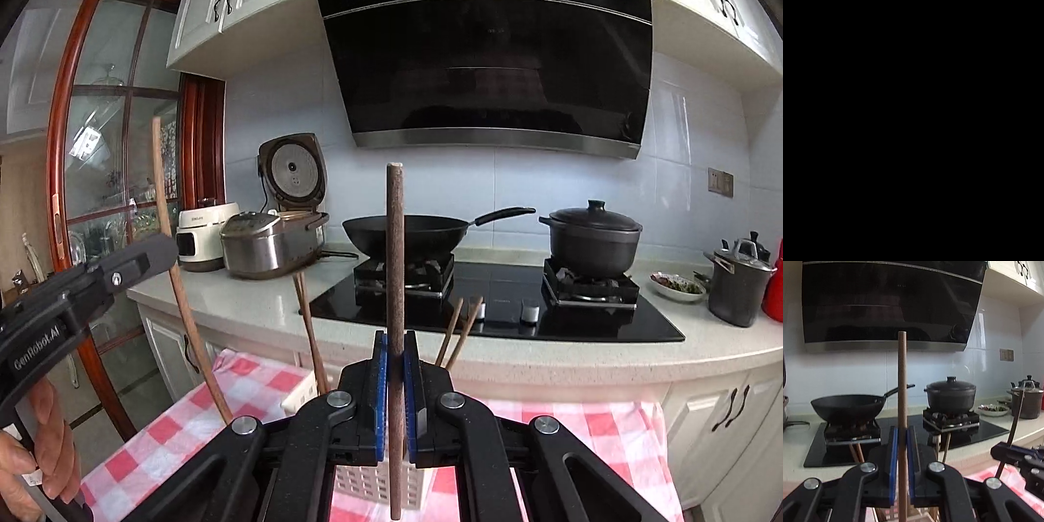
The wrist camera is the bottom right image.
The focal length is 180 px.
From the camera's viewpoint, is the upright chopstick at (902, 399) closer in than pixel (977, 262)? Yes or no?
Yes
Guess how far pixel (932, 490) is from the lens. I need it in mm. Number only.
69
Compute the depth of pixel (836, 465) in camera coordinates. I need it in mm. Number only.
470
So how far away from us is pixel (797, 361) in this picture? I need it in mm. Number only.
838
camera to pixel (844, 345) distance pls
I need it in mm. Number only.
831
